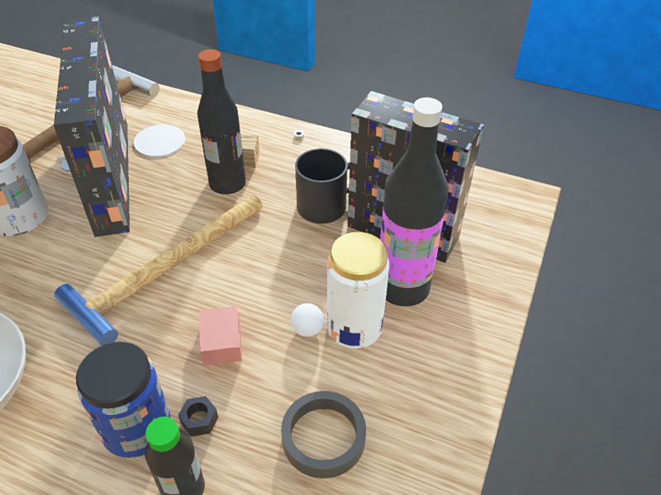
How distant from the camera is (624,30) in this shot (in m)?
2.559

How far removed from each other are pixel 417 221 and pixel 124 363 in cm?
36.5

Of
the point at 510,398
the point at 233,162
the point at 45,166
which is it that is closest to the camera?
the point at 233,162

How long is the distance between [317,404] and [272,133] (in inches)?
21.64

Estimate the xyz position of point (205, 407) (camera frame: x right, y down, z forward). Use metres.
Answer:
(-0.148, 0.189, 0.779)

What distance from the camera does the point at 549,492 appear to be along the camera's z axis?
63.80 inches

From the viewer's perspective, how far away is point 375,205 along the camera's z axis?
94.4 cm

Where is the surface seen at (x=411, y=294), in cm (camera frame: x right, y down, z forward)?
(10.9, 6.2, 88.3)

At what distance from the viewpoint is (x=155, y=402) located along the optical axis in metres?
0.711

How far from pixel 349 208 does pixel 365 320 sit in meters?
0.225

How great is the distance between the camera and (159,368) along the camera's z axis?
83.1 cm

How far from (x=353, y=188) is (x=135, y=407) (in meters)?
0.432

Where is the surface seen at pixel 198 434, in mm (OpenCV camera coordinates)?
(-153, 218, 767)

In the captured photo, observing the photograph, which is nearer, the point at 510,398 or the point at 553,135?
the point at 510,398

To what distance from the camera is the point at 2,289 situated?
0.916 metres

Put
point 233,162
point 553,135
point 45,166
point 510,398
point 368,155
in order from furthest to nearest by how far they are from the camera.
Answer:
point 553,135 > point 510,398 > point 45,166 > point 233,162 > point 368,155

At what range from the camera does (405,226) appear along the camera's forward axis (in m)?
0.792

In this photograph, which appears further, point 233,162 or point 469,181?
point 233,162

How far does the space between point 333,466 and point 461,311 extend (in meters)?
0.292

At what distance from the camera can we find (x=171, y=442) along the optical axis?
62.6 centimetres

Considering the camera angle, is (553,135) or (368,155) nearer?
(368,155)

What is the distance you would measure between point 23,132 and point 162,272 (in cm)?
45.2

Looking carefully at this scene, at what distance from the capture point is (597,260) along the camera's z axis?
214.9 cm
